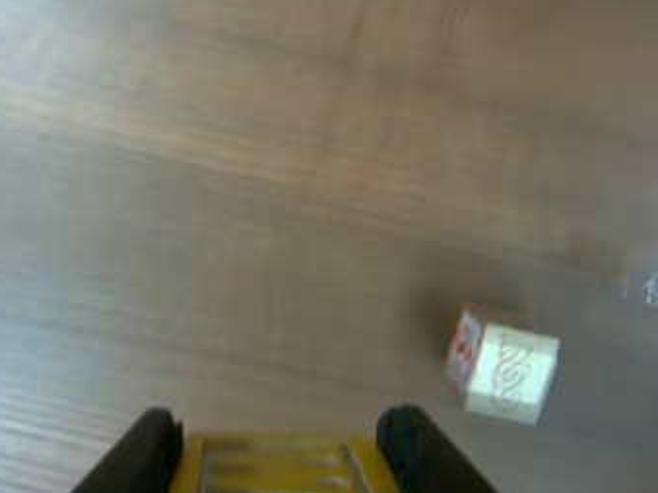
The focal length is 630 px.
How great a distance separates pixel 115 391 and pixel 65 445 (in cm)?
3.6

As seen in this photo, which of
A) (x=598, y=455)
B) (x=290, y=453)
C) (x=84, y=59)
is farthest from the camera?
(x=598, y=455)

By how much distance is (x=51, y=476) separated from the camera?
28.0 centimetres

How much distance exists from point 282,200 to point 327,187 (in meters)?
0.02

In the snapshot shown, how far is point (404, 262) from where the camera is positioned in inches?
10.58

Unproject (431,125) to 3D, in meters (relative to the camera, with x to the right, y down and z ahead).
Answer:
(0.041, -0.049, 0.256)

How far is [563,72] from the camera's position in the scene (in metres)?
0.26

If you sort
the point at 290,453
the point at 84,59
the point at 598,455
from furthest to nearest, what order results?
the point at 598,455 → the point at 84,59 → the point at 290,453

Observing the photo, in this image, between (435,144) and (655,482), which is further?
(655,482)

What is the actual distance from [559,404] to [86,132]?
23.4 centimetres

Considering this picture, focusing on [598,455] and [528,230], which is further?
[598,455]

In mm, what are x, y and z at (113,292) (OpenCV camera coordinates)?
(-92, 19, 263)

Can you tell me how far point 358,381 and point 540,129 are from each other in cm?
13.1

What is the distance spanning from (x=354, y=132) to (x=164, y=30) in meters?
0.09

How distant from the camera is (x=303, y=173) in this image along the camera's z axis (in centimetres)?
25.7

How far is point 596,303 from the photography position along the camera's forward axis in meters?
0.28

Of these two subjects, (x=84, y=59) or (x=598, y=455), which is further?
(x=598, y=455)

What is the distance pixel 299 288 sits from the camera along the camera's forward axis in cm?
26.8

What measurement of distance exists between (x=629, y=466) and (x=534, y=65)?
0.610 feet

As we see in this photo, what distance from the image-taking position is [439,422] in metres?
0.29

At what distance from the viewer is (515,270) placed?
273mm

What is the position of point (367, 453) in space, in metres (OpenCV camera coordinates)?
(0.005, 0.030, 0.094)

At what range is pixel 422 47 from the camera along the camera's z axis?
249mm
